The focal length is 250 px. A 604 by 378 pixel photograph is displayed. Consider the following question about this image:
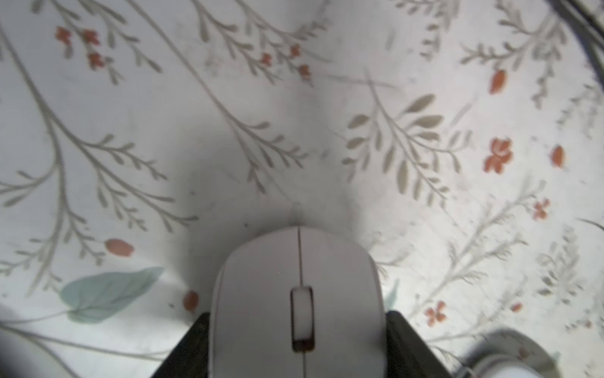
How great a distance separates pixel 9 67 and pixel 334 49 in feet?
0.310

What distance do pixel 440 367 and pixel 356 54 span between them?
93 millimetres

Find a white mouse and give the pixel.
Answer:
(297, 308)

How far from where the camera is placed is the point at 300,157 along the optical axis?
3.74 inches

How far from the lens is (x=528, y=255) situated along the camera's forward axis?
144 millimetres

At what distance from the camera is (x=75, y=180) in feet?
0.254

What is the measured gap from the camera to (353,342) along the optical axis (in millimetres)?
78

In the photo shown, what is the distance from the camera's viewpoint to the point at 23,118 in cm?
7.0

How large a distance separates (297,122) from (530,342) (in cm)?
19.5

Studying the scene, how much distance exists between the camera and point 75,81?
71mm

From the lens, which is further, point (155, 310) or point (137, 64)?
point (155, 310)

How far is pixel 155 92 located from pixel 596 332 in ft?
0.966

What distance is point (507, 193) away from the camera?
128 mm

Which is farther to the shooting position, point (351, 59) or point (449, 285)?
point (449, 285)

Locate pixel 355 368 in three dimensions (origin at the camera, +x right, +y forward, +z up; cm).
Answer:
(1.5, 7.6, -4.9)

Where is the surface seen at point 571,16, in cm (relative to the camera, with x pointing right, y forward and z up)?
(11.7, 11.1, 7.0)

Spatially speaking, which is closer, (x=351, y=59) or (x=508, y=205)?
(x=351, y=59)

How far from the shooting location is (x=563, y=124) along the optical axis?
4.96 inches
